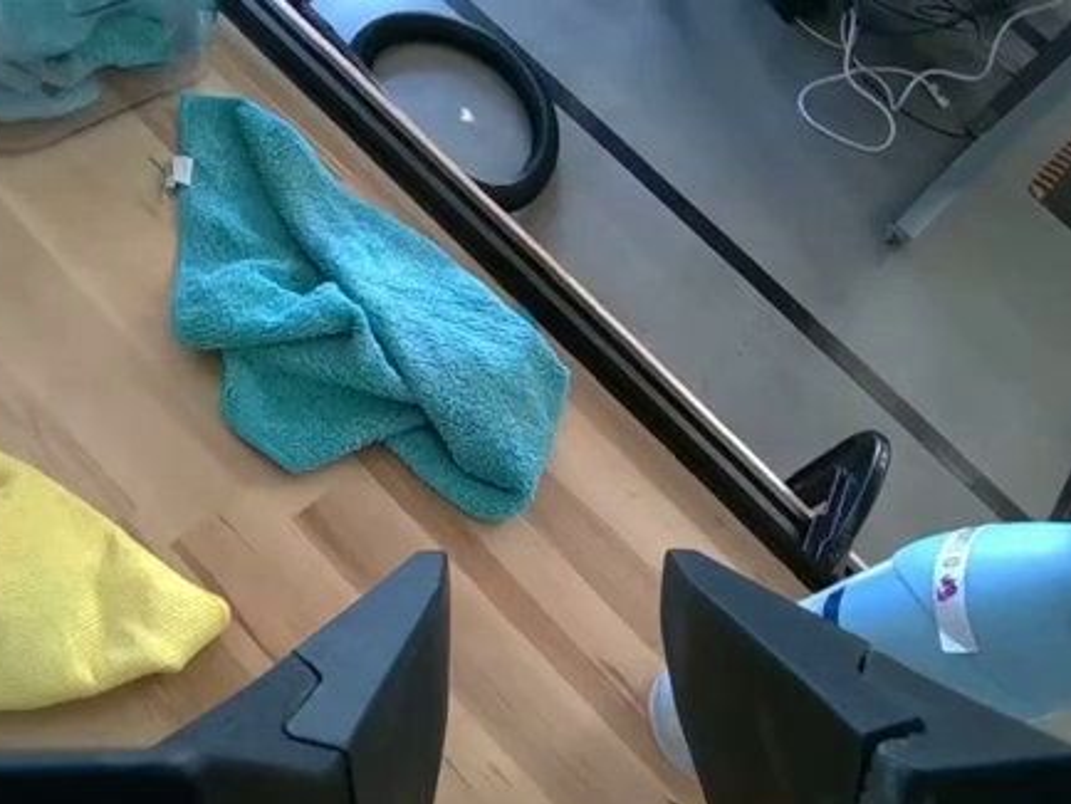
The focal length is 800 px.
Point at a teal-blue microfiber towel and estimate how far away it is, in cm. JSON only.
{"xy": [382, 354], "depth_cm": 37.3}
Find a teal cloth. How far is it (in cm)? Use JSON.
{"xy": [8, 58], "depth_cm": 36.2}
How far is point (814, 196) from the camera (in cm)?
213.4
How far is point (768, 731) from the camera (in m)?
0.075
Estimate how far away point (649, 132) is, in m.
2.035
